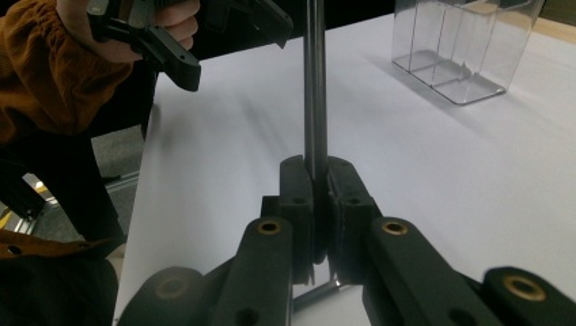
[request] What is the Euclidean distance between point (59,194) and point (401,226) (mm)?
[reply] roughly 499 mm
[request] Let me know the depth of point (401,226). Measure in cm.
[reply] roughly 7.2 cm
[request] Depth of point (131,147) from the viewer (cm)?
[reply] roughly 161.0 cm
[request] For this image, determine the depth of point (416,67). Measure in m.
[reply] roughly 0.327 m
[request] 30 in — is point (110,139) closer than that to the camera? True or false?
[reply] false
